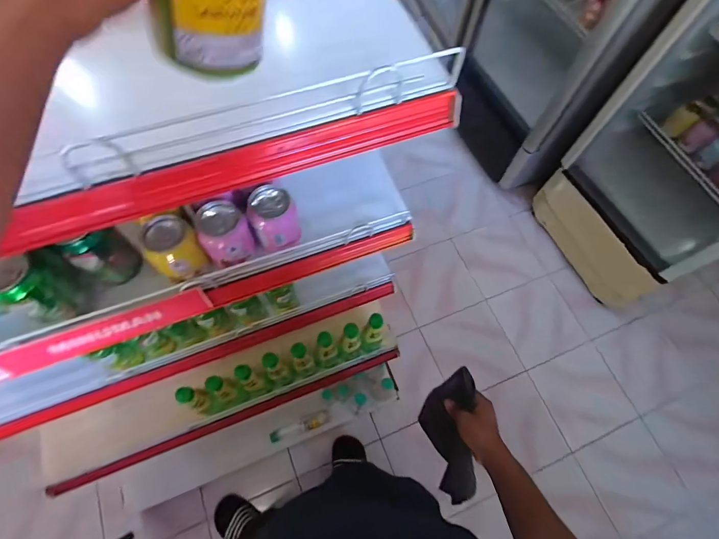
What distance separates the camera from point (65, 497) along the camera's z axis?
1165 millimetres

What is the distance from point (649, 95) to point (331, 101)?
1165 mm

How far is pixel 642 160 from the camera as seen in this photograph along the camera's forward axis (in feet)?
4.037

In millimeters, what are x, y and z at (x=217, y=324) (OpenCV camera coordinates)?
(-270, 104, 725)

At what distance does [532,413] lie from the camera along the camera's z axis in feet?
4.341

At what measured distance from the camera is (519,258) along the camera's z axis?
1522 millimetres

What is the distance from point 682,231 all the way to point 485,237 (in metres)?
0.616

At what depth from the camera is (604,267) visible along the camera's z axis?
4.459 feet

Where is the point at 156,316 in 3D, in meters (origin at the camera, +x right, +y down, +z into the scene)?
(-0.279, 0.064, 0.525)

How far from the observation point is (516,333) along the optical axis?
4.602 feet

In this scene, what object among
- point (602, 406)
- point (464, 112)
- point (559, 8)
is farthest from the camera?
point (464, 112)

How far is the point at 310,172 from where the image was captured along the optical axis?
598mm

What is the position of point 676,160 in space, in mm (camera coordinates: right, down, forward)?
(924, -318, 1115)

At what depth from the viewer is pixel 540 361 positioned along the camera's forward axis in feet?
4.464

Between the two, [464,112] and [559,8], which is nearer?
[559,8]

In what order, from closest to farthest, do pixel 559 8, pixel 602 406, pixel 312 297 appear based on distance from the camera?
1. pixel 312 297
2. pixel 559 8
3. pixel 602 406

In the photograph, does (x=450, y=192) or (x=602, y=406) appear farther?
(x=450, y=192)

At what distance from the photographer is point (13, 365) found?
0.497 metres

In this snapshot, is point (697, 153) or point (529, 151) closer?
point (697, 153)

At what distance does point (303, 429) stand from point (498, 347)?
74.4 cm

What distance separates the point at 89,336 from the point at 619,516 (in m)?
1.510

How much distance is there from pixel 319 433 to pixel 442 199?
3.445 ft

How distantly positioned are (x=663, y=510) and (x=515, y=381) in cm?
54.1
